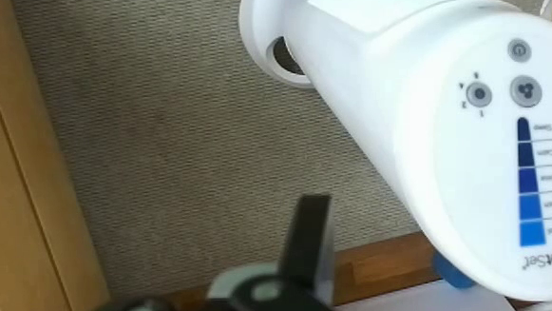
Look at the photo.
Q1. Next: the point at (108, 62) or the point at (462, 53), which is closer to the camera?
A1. the point at (462, 53)

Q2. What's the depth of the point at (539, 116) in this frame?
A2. roughly 0.32 m

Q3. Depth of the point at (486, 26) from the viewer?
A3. roughly 0.34 m

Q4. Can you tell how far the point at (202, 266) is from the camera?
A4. roughly 1.38 m

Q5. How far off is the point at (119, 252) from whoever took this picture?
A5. roughly 1.36 m

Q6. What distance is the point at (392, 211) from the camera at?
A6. roughly 1.39 m

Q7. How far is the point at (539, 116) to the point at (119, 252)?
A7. roughly 1.13 m

